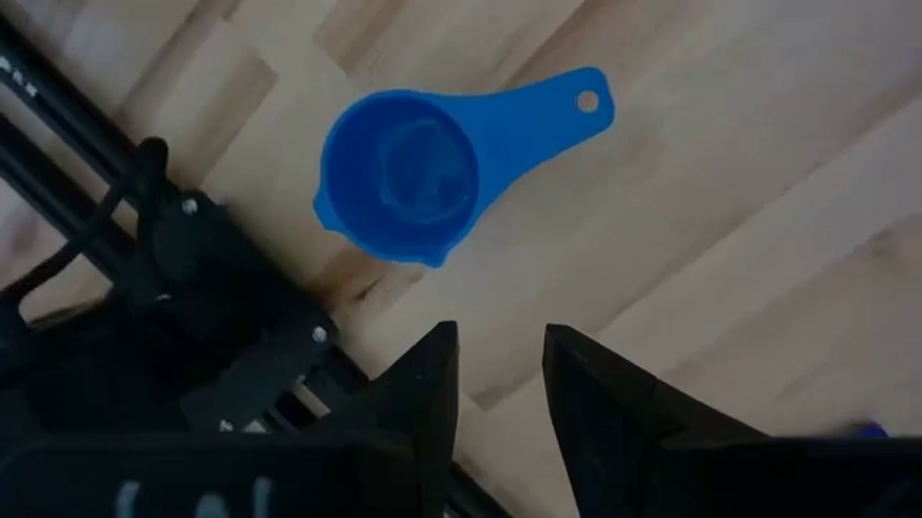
distance, fingertips to the blue measuring cup: 6.6 inches
